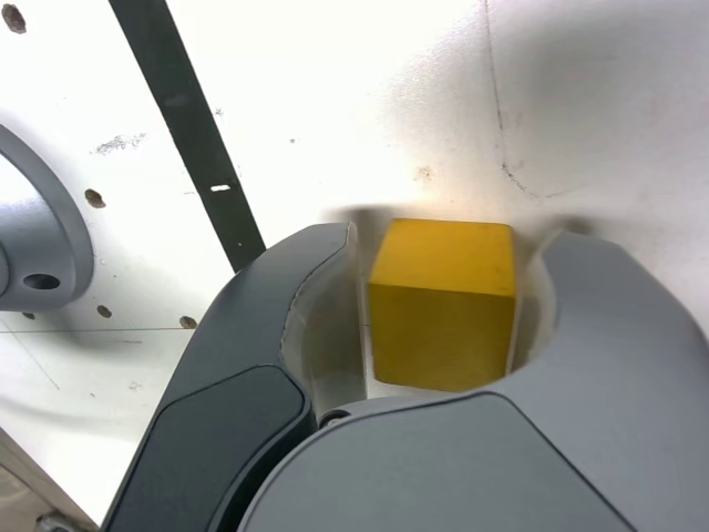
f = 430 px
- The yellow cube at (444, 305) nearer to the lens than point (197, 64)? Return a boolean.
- True
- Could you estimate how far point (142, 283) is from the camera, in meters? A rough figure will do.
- It's 0.20m away.
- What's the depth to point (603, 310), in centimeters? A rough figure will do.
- About 7cm.
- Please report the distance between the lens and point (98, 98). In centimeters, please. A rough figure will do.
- That's 16cm.
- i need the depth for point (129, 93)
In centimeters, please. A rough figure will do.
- 15cm.
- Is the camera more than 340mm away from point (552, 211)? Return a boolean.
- False
